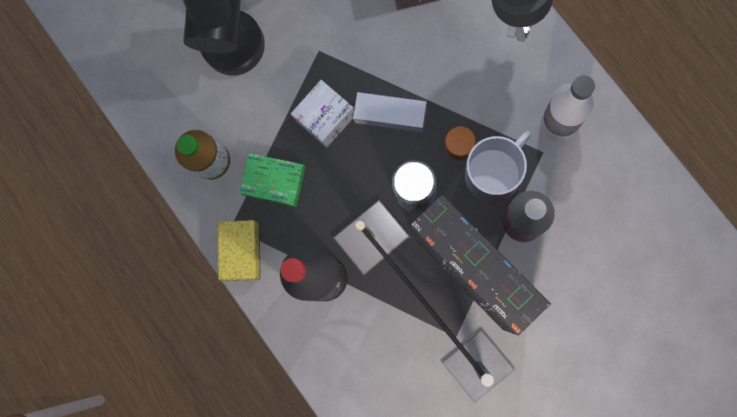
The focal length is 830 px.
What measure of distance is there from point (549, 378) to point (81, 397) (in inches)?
58.13

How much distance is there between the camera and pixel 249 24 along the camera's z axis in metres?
1.38

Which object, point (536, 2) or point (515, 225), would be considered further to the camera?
point (515, 225)

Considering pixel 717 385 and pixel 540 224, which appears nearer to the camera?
pixel 540 224

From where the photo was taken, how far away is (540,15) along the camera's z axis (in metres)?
1.07

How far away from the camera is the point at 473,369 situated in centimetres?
130.2

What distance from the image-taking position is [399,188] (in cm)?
123.7

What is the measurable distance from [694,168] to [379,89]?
47.19 inches

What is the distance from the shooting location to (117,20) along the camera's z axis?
1.44 m

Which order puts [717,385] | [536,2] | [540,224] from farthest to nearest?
[717,385] → [540,224] → [536,2]

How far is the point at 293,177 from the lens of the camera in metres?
1.35

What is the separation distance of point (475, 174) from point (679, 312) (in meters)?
0.38

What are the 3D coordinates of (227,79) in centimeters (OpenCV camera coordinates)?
(-23.9, -21.9, 140.8)

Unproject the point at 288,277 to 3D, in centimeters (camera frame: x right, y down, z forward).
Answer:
(-10.2, 8.8, 105.5)

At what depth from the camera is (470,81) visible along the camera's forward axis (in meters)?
1.37

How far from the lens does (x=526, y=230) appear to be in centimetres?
120.8

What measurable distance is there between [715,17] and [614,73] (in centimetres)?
31.4

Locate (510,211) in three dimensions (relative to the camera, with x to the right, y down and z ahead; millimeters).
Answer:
(208, 4, 1218)

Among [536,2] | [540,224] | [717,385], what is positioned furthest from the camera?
[717,385]

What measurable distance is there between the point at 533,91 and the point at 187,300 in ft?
4.22

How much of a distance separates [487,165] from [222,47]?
459 mm

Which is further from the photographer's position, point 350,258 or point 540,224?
point 350,258

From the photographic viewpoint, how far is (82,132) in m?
2.38
